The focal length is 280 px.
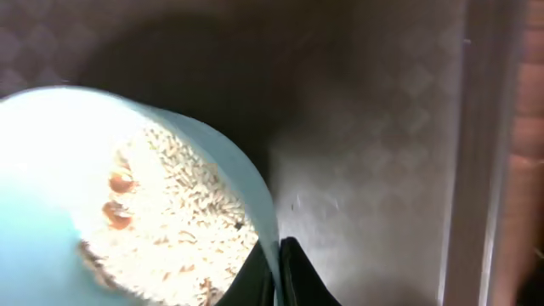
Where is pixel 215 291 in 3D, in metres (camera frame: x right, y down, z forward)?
(-0.027, 0.062, 0.125)

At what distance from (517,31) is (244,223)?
144mm

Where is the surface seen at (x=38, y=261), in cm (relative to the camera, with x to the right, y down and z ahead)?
(-9.9, 4.5, 11.4)

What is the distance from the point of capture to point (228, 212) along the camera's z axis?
11.6cm

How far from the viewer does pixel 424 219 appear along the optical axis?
13.9 cm

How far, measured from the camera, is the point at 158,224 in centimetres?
12.2

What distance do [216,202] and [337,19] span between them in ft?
0.311

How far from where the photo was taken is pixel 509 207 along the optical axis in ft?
0.443

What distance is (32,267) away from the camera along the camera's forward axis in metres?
0.113

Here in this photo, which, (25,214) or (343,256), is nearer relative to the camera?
(25,214)

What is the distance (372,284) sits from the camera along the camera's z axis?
5.77 inches

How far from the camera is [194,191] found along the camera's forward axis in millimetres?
116

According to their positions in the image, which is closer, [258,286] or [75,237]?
[258,286]

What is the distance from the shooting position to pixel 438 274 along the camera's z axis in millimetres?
145

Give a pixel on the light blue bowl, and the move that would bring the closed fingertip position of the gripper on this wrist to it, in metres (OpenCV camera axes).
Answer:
(34, 229), offset (-0.098, -0.002, 0.018)

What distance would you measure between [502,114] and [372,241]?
0.279 ft

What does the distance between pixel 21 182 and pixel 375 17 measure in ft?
0.527

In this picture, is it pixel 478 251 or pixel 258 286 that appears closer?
pixel 258 286
